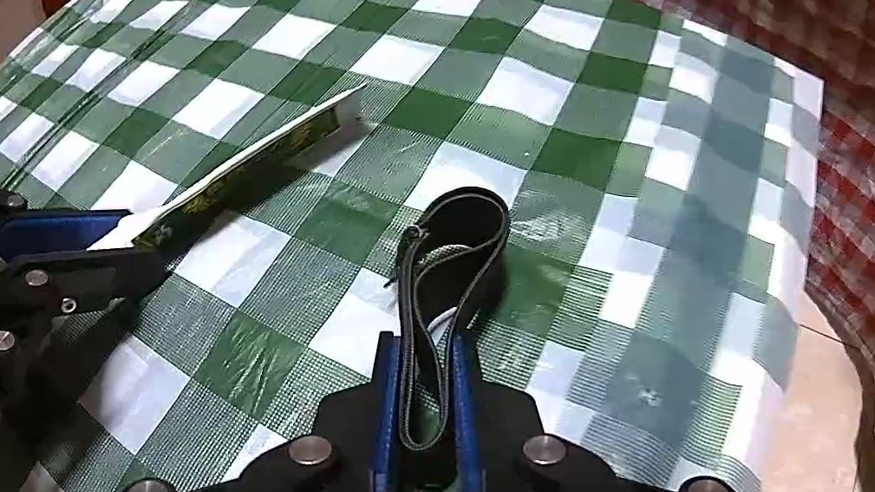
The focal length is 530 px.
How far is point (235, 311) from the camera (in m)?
0.159
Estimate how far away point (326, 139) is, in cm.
20.1
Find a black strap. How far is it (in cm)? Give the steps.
Location: (451, 252)
Opposite edges: (426, 485), (459, 188)
Apparent span = √((459 − 426)² + (485 − 188)²) = 299 px
Physical span ≈ 7.8 cm
Distance from the camera = focal length × physical span / apparent span = 530 × 7.8 / 299 = 13.8 cm
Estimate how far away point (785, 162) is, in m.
0.181
